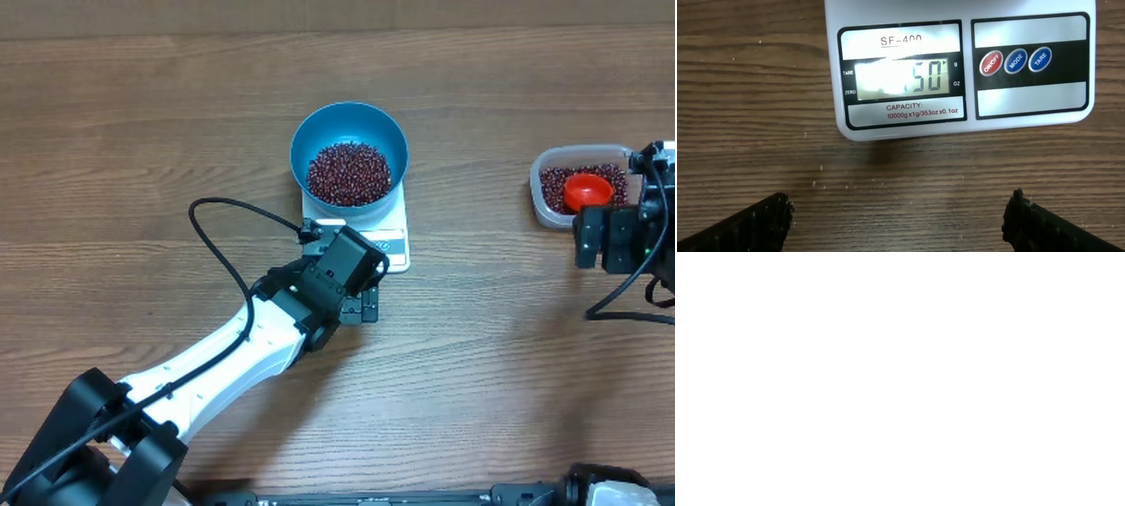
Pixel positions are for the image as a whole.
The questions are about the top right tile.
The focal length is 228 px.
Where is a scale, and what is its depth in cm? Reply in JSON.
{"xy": [968, 70], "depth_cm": 12.7}
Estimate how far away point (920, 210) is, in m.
0.14
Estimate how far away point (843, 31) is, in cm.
12.2
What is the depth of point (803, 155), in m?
0.14
